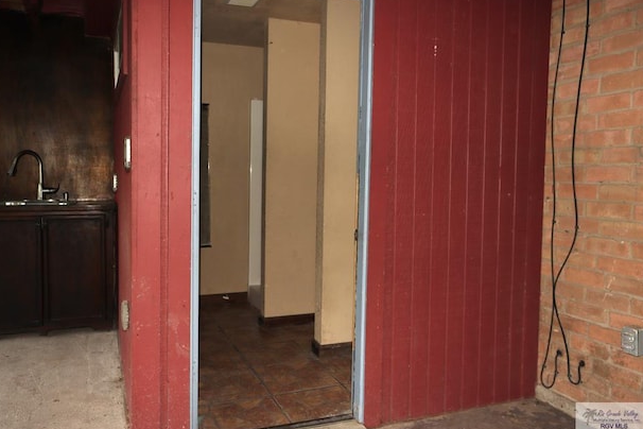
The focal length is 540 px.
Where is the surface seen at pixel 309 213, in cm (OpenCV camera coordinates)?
(-11, 0, 480)

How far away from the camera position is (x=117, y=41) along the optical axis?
3618 mm

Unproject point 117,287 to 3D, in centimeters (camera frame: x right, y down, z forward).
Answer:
(-164, 58, 436)

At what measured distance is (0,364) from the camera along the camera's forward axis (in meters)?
3.63

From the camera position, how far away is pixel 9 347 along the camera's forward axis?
398 centimetres

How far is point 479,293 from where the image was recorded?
119 inches

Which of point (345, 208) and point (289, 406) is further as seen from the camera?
point (345, 208)

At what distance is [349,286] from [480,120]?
1.63 m

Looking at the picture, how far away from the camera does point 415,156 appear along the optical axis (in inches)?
112

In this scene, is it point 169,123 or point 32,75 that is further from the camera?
point 32,75

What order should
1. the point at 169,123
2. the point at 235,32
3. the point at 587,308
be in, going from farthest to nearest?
the point at 235,32, the point at 587,308, the point at 169,123

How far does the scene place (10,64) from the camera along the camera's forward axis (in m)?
4.53

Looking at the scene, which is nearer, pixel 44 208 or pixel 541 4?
pixel 541 4

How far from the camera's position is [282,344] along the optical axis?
425cm

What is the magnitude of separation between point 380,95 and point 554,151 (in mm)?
1120

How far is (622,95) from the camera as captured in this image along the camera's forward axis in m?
2.71

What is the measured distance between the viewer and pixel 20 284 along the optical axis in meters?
4.18

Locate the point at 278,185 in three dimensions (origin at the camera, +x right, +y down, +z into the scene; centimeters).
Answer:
(-37, -25, 471)

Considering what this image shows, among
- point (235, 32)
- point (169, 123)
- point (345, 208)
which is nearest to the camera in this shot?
point (169, 123)

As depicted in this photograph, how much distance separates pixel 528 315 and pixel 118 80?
2779 mm

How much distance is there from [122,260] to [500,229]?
2.30 metres

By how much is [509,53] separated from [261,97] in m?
3.23

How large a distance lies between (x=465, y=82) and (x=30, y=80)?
368 centimetres
